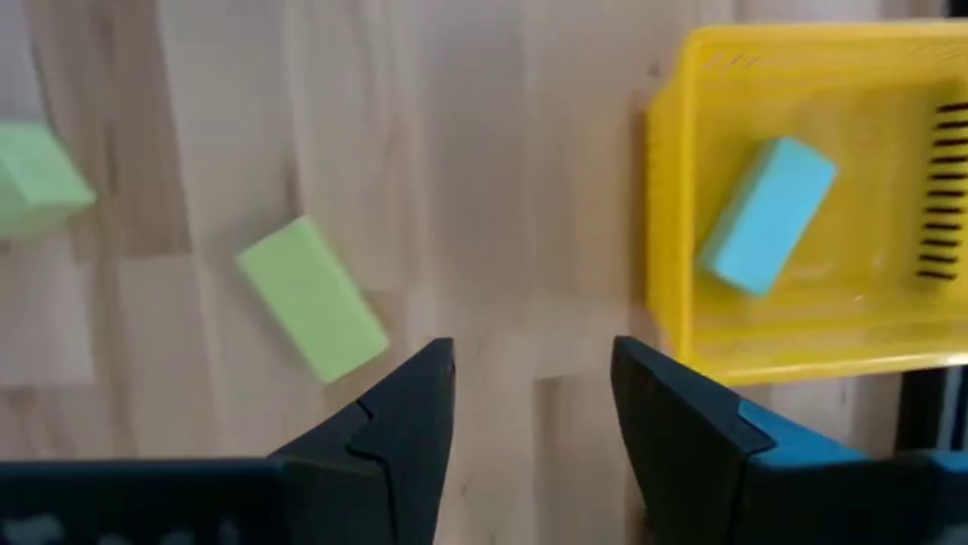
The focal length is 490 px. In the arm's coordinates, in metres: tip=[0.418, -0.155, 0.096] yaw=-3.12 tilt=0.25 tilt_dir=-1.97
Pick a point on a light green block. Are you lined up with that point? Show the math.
Light green block: at (291, 265)
Where the gripper would land: (493, 287)
Gap right in the picture ~ -0.078 m
Gap up in the picture ~ 0.012 m
Picture right, in the arm's axes = (cos(yaw), sin(yaw)) = (cos(-3.12), sin(-3.12)) = (-1.000, -0.022)
Picture up, in the arm's axes = (-sin(yaw), cos(yaw)) = (0.022, -1.000)
Move = gap right * picture right + gap up * picture up = -0.078 * (-1.000, -0.022) + 0.012 * (0.022, -1.000) = (0.078, -0.010) m
Goal = tip + move = (0.418, -0.155) + (0.078, -0.010) = (0.496, -0.165) m
Distance to move = sqrt(0.078**2 + (-0.010)**2) = 0.079 m
Lined up (within 0.02 m)? 0.079 >= 0.02, so no
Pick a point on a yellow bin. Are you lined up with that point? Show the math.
Yellow bin: at (855, 88)
Where the gripper would land: (493, 287)
Gap right in the picture ~ 0.155 m
Gap up in the picture ~ 0.085 m
Picture right, in the arm's axes = (cos(yaw), sin(yaw)) = (cos(-3.12), sin(-3.12)) = (-1.000, -0.022)
Picture up, in the arm's axes = (-sin(yaw), cos(yaw)) = (0.022, -1.000)
Move = gap right * picture right + gap up * picture up = 0.155 * (-1.000, -0.022) + 0.085 * (0.022, -1.000) = (-0.153, -0.088) m
Goal = tip + move = (0.418, -0.155) + (-0.153, -0.088) = (0.265, -0.243) m
Distance to move = sqrt((-0.153)**2 + (-0.088)**2) = 0.177 m
Lined up (within 0.02 m)? 0.177 >= 0.02, so no
